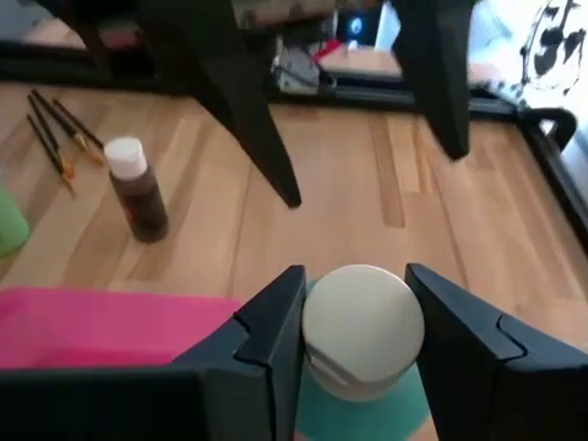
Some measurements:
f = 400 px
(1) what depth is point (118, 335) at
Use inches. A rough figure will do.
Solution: 12 inches
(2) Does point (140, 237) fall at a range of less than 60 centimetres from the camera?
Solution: Yes
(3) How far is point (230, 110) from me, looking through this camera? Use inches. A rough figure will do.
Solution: 5 inches
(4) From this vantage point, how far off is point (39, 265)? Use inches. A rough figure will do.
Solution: 14 inches
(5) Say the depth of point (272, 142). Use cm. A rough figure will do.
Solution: 14 centimetres
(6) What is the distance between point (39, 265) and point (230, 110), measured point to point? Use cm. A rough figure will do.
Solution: 30 centimetres
